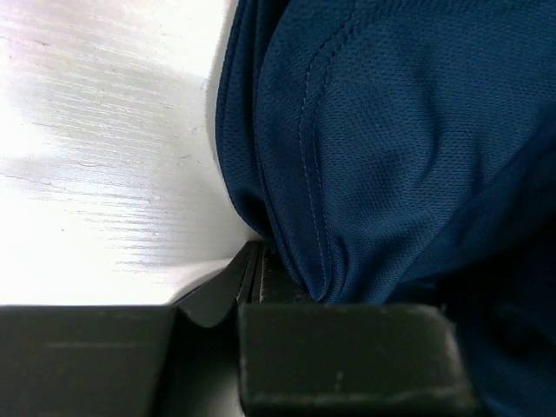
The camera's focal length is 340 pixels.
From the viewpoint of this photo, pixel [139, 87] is 79 mm away.
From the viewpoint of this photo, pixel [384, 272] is 124 mm away.
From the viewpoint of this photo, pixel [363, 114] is 95 mm away.
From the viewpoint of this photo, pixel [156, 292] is 156 mm away.
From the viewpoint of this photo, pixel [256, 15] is 75 mm away.
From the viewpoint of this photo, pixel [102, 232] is 115 mm away.
